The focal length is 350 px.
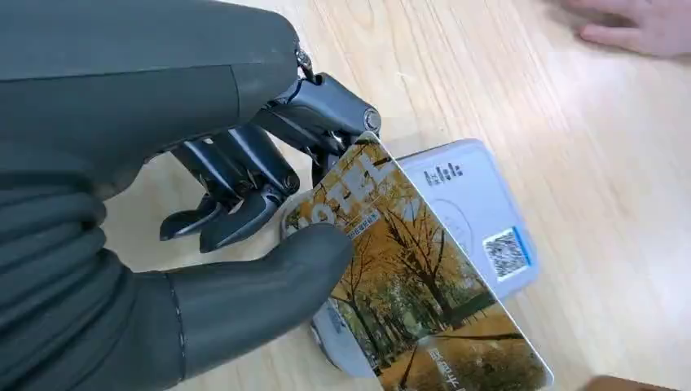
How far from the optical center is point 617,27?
0.301m

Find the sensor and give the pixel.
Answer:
(481, 221)

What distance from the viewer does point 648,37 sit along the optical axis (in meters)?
0.289

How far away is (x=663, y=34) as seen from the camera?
0.286 metres

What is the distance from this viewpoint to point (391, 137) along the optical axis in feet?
0.710

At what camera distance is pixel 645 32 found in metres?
0.286

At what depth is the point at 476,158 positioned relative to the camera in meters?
0.206

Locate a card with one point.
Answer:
[408, 285]
